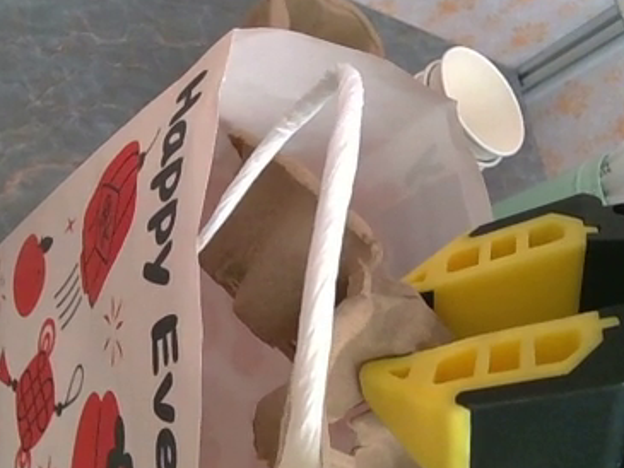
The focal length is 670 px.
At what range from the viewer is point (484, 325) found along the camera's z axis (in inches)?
8.00

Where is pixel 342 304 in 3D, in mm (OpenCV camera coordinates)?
(7, 17, 163)

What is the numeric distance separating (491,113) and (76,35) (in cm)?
31.0

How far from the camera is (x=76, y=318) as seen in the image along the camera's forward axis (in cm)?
21.8

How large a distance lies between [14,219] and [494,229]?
0.313 meters

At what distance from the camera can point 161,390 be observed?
15.8cm

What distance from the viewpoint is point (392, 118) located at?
239 millimetres

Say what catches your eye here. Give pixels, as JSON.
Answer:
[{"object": "white cord handle", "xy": [315, 284]}]

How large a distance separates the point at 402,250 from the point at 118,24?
1.208 feet

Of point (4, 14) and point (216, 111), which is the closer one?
point (216, 111)

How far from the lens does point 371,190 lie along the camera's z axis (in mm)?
252

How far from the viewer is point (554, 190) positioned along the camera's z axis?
61.9cm

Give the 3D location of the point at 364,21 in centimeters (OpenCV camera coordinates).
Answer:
(4.0, -16.3, 52.9)

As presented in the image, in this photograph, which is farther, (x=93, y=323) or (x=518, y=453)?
(x=93, y=323)

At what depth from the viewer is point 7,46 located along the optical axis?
449 mm

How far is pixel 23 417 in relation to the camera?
25.2cm

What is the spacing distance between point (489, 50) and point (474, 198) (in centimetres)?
73.7
